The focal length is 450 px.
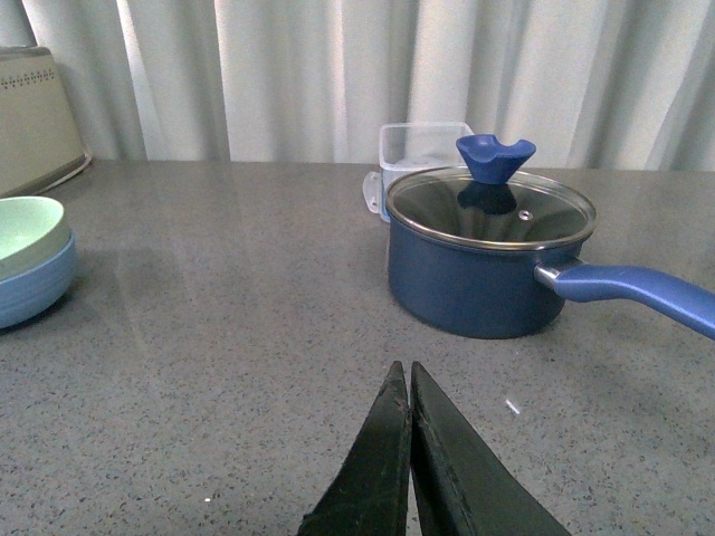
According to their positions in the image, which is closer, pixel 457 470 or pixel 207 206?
pixel 457 470

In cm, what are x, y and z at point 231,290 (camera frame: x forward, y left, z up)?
(41.9, 11.9, -1.6)

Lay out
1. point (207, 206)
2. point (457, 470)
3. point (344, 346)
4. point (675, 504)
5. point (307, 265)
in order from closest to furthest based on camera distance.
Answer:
point (457, 470) < point (675, 504) < point (344, 346) < point (307, 265) < point (207, 206)

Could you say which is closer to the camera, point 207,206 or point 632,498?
point 632,498

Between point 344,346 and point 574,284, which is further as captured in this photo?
point 344,346

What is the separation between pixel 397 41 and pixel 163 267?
482 millimetres

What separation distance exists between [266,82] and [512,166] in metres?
0.502

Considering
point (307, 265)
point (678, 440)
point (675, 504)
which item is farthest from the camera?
point (307, 265)

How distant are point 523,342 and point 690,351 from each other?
12.9 centimetres

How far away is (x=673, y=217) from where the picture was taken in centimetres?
56.5

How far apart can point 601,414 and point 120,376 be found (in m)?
0.335

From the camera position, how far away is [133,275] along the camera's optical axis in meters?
0.444

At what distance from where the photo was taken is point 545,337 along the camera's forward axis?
0.356 m

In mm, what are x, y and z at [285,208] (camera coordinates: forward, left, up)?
(591, 96, 87)

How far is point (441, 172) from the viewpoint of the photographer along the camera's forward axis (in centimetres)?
42.3

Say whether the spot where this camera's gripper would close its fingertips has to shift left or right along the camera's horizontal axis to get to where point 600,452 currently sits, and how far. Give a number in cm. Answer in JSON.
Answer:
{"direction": "right", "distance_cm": 13.8}

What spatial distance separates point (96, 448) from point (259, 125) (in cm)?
58.7

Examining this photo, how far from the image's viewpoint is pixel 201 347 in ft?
1.145

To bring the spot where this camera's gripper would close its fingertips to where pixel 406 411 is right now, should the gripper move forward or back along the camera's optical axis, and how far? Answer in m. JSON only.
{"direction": "back", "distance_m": 0.019}

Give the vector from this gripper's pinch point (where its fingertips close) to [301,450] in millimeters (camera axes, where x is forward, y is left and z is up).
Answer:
(167, 42, -84)

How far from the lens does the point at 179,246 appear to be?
1.640 feet

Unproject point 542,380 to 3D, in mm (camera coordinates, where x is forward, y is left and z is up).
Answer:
(316, -132, -76)

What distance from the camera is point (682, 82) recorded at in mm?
649

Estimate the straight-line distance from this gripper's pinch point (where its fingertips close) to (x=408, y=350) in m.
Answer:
0.249

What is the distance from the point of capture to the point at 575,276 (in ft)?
0.950

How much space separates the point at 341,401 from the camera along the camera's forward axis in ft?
0.986

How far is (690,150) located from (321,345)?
74.8 centimetres
